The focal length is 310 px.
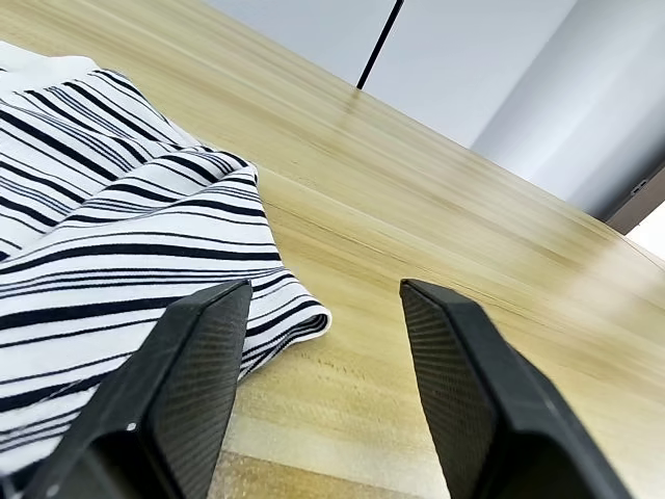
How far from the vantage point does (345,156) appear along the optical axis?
307 mm

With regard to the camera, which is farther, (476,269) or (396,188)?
(396,188)

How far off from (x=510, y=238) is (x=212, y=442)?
35.9 cm

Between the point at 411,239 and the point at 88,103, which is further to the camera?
the point at 411,239

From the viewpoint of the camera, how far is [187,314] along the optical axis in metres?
0.068

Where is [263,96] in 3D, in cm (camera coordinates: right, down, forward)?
(-7.4, -18.6, 34.1)

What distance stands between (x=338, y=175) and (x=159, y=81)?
0.153 metres

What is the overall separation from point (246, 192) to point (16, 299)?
88 millimetres

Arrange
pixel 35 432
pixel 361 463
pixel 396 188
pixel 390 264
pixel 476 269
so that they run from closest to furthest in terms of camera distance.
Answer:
pixel 35 432 < pixel 361 463 < pixel 390 264 < pixel 476 269 < pixel 396 188

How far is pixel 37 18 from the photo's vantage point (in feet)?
0.766

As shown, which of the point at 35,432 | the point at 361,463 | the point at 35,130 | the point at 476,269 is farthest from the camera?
the point at 476,269

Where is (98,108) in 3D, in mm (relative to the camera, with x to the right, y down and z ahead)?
(-113, -78, 153)

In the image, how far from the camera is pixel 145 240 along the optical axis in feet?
0.346

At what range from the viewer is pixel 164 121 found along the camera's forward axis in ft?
0.559

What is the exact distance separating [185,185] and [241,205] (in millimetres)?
26

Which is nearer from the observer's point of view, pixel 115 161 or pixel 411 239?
pixel 115 161

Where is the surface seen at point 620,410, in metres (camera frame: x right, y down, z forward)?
(0.158, 0.077, 0.170)

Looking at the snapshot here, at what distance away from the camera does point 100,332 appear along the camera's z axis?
8.2 centimetres

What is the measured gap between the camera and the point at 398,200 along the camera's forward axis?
278mm

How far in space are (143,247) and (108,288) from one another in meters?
0.018

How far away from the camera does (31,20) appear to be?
226 mm

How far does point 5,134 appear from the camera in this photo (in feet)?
0.390
